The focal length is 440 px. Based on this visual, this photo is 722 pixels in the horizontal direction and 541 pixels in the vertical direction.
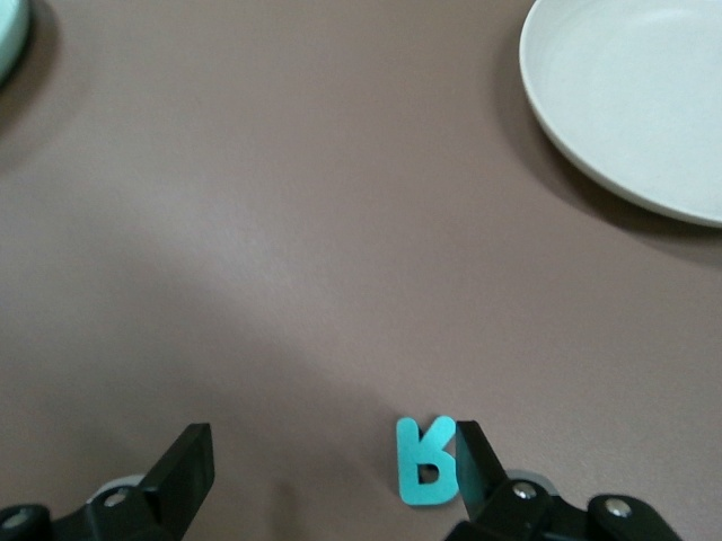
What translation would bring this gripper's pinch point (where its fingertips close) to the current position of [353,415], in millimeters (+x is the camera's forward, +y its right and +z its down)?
(36, 6, 6)

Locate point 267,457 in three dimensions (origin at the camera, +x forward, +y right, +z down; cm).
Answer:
(19.6, -4.3, 8.3)

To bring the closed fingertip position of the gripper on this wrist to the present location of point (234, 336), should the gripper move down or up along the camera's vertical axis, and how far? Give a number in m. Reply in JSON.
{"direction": "up", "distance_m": 0.027}

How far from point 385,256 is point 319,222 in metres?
0.042

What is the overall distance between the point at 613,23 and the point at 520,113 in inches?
3.47

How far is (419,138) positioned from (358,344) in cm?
12.7

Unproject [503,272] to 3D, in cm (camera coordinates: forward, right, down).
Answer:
(22.1, 7.1, 0.0)

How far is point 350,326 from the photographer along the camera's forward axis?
0.216 meters

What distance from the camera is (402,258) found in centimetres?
22.8

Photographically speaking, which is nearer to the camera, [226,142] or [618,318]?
[618,318]

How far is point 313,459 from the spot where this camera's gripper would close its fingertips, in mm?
40

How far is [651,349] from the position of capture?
20.0cm

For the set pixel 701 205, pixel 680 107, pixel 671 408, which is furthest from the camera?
pixel 680 107

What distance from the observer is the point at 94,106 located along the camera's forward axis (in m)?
0.290

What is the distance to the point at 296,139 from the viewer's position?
26.4 cm

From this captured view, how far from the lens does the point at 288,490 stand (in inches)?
7.46

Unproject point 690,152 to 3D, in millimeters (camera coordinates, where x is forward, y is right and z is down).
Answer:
(233, 176, -64)

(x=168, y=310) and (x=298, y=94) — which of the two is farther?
(x=298, y=94)

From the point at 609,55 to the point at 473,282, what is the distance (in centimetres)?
17.1

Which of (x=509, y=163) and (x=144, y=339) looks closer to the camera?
(x=144, y=339)

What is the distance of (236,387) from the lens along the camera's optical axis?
20.9 centimetres

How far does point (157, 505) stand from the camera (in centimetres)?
11.2

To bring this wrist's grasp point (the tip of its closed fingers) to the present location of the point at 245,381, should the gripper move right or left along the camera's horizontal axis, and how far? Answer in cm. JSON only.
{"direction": "left", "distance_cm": 4.6}

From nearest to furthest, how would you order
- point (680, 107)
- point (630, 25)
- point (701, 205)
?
point (701, 205)
point (680, 107)
point (630, 25)

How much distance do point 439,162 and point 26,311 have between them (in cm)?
24.1

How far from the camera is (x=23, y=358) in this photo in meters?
0.223

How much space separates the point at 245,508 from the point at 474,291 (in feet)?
0.475
